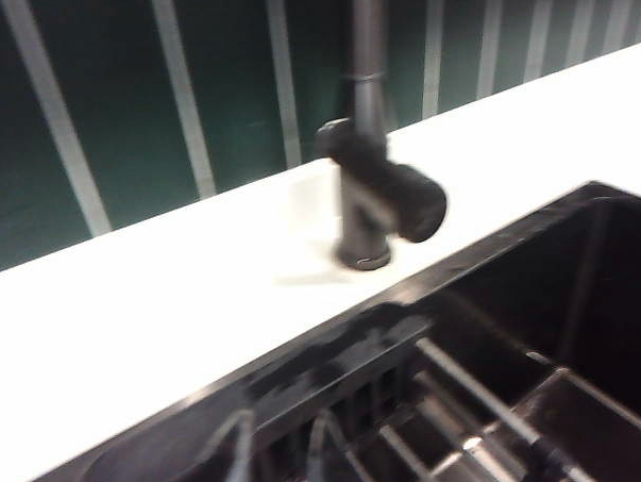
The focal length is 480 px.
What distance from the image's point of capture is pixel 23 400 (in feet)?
0.96

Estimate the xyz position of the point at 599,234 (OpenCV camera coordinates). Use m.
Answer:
(0.249, -0.006, 0.428)

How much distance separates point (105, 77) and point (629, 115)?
58.1 cm

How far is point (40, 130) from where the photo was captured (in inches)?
11.42

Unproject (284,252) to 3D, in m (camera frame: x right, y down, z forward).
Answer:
(-0.030, 0.010, 0.397)

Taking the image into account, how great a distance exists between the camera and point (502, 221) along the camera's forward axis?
0.41 m

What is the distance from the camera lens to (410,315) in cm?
31.5

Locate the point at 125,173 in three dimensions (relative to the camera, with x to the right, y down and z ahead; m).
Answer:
(-0.131, -0.045, 0.329)

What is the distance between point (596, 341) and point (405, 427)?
0.25 m

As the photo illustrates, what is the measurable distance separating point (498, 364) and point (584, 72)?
1.234 ft

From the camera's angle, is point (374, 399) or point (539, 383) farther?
point (539, 383)

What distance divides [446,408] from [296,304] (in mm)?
122

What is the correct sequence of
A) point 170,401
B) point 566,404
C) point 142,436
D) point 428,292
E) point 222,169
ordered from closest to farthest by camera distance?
point 142,436, point 170,401, point 428,292, point 222,169, point 566,404

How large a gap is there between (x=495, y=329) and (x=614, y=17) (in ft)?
1.44

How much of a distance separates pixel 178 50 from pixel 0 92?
0.10 metres

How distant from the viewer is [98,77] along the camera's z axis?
0.29 meters

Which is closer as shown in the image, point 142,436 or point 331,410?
point 142,436

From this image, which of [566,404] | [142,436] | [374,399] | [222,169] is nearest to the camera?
[142,436]

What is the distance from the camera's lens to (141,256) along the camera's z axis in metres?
0.35

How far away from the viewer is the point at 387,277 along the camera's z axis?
35.9 cm

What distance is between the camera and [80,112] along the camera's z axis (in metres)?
0.30

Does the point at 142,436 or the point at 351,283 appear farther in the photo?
the point at 351,283

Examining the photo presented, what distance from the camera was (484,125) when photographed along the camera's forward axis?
0.51 meters
